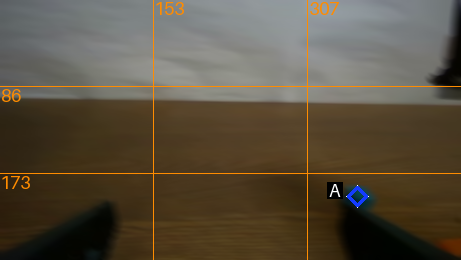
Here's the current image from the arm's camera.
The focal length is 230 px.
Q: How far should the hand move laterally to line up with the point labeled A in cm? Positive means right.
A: 17.1
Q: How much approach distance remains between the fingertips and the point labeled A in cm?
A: 18.6
